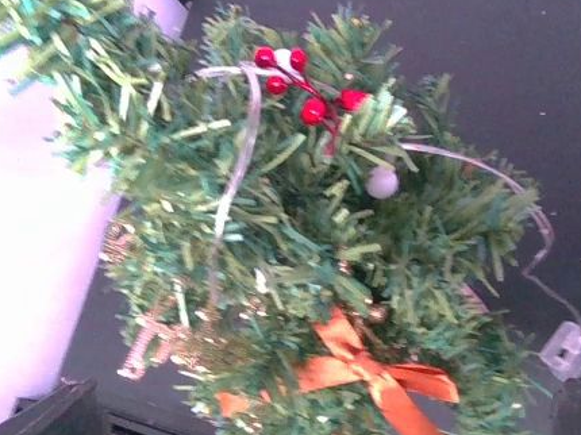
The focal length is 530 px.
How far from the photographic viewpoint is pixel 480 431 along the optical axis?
24.6cm

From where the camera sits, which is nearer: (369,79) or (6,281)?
(369,79)

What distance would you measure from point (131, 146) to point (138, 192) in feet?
0.050

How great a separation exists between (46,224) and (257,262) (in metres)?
0.693

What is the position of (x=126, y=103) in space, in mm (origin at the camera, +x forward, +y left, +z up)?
(164, 50, 35)

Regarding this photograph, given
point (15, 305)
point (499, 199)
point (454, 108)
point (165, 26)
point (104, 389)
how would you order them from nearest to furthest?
1. point (499, 199)
2. point (454, 108)
3. point (104, 389)
4. point (15, 305)
5. point (165, 26)

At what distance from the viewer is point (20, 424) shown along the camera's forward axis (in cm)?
7.6

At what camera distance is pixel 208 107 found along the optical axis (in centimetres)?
18.7

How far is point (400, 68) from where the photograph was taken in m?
0.615

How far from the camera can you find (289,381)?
0.215 meters

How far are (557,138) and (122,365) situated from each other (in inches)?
22.21

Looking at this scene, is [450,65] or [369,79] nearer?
[369,79]

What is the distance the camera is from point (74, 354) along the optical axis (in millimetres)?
736

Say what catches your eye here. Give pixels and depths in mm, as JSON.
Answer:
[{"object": "orange bow", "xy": [381, 380], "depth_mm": 212}]

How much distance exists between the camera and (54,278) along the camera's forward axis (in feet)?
2.581

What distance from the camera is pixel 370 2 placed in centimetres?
68.7

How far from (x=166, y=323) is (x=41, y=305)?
0.630 metres

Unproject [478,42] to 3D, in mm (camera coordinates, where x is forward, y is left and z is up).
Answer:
(568, -206, 191)
